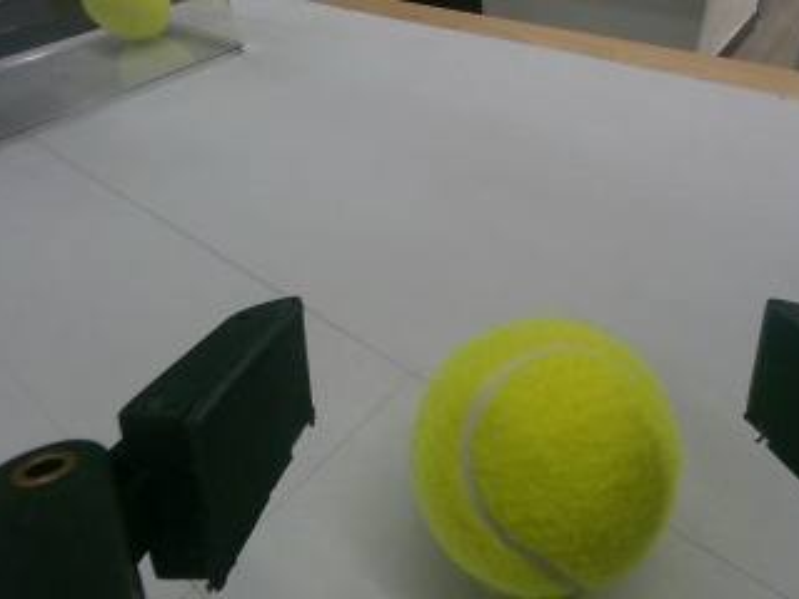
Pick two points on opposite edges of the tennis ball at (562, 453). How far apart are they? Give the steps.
True size ≈ 6.1 cm
Edge pixels: (415, 485), (674, 430)
Apparent size = √((674 - 415)² + (485 - 430)²) = 265 px
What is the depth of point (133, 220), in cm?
28.6
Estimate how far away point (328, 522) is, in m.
0.163
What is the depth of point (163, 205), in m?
0.294
